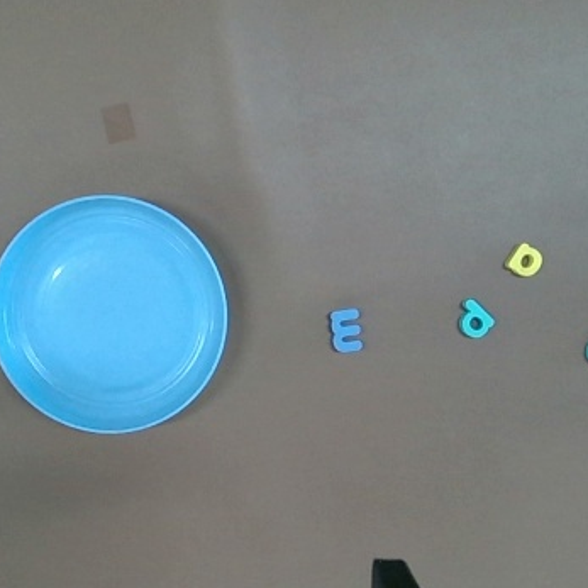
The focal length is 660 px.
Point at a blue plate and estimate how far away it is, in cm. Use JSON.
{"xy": [110, 312], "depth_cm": 56.1}
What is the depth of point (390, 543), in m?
0.59
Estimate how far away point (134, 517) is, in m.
0.59
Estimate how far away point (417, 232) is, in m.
0.56
